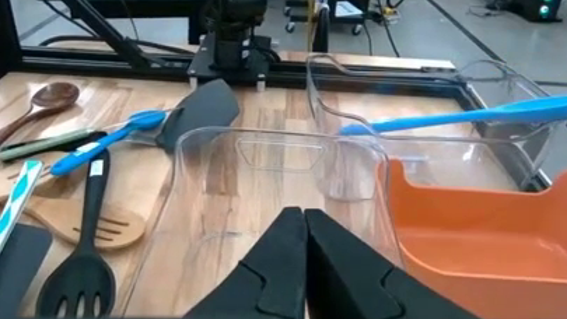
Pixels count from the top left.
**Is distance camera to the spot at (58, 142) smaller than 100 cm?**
yep

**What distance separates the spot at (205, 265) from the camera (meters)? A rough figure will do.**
0.40 m

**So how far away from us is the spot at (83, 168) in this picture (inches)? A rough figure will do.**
20 in

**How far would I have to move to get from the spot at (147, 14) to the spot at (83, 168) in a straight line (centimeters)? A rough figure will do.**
59 cm

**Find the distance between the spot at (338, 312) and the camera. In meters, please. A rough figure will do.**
0.07 m

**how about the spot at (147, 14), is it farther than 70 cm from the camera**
yep

